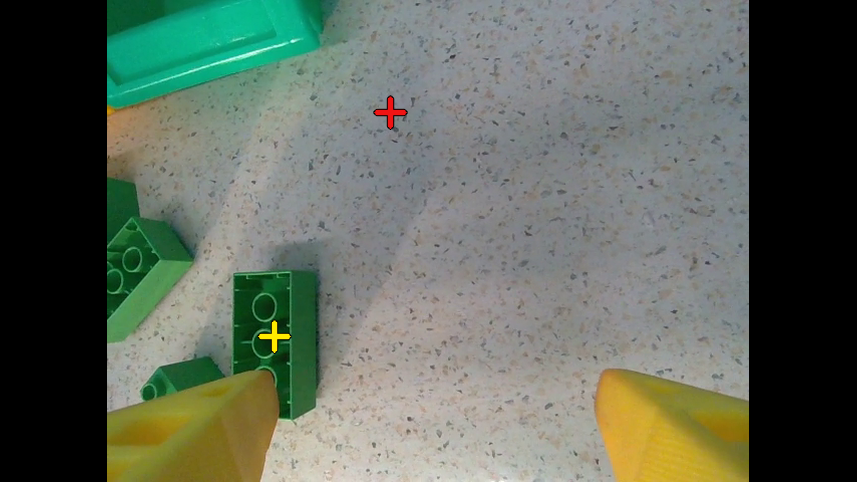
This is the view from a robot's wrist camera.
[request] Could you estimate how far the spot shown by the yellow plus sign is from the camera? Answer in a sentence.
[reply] That's 0.172m.
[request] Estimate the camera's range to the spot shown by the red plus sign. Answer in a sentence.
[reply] It's roughly 0.191m from the lens.
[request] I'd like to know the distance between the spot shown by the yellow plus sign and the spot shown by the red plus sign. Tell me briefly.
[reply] Straight line: 0.117m.
